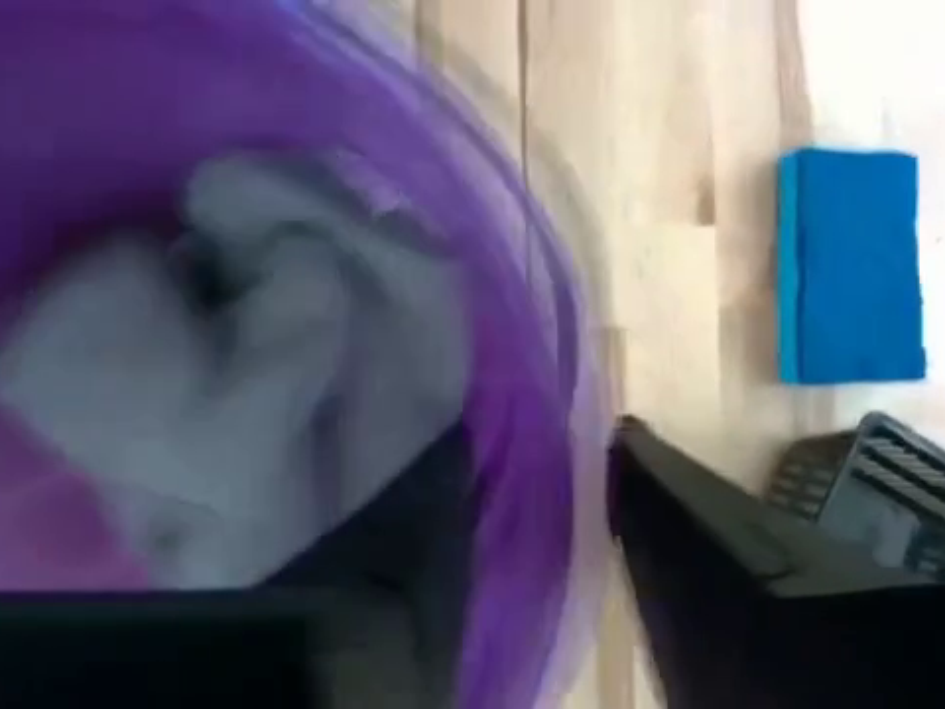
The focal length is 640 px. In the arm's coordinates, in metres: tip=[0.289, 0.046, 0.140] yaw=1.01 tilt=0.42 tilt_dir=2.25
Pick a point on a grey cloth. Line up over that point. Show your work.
Grey cloth: at (239, 355)
Going straight down, the gripper lands at: (462, 409)
Offset right in the picture ~ -0.067 m
Offset up in the picture ~ 0.018 m
Picture right, in the arm's axes = (cos(yaw), sin(yaw)) = (cos(1.01), sin(1.01)) = (0.532, 0.847)
Picture up, in the arm's axes = (-sin(yaw), cos(yaw)) = (-0.847, 0.532)
Move = offset right * picture right + offset up * picture up = -0.067 * (0.532, 0.847) + 0.018 * (-0.847, 0.532) = (-0.051, -0.047) m
Target = tip + move = (0.289, 0.046) + (-0.051, -0.047) = (0.238, -0.001) m
Length of the move = sqrt((-0.051)**2 + (-0.047)**2) = 0.069 m
Lined up before moving (within 0.02 m)? 0.069 >= 0.02, so no
